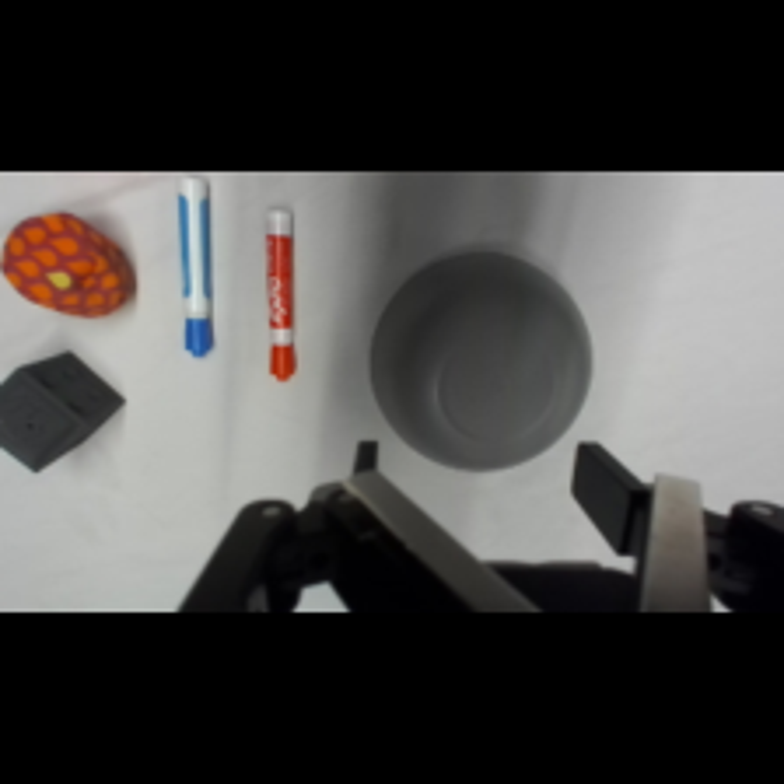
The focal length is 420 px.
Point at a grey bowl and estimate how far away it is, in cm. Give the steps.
Location: (481, 358)
Edge pixels: (404, 285), (557, 438)
Apparent span = √((557 − 404)² + (438 − 285)²) = 216 px
Real span ≈ 16.0 cm
Distance = focal length × real span ÷ apparent span = 420 × 16.0 ÷ 216 = 31.1 cm
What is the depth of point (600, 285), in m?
0.335
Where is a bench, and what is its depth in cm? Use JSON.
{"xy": [701, 281], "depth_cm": 33.9}
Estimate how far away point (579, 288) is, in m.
0.335
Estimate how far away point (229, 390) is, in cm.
34.1
